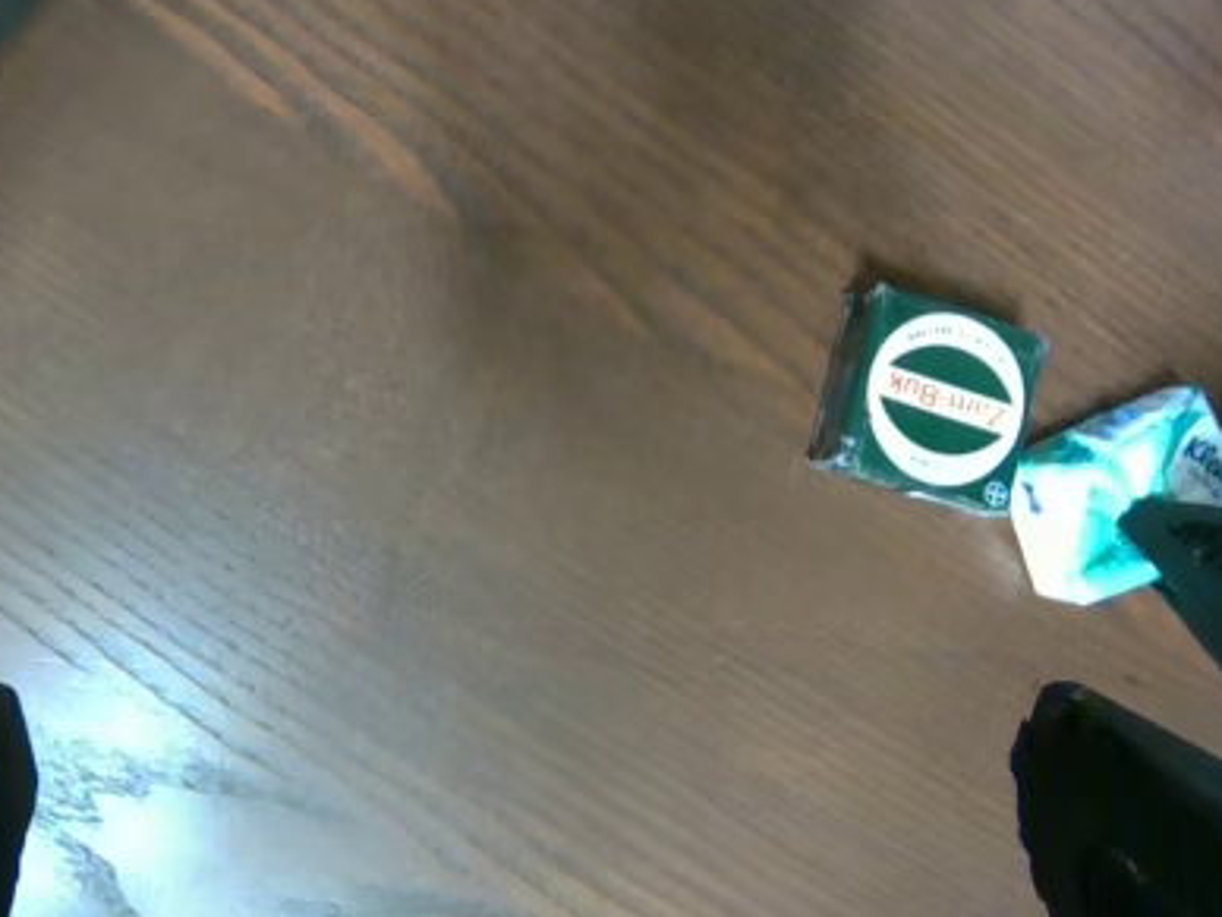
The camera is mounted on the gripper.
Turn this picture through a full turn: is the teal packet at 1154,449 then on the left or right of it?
Right.
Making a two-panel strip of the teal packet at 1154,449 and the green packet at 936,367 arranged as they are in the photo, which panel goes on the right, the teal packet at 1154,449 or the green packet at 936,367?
The teal packet.
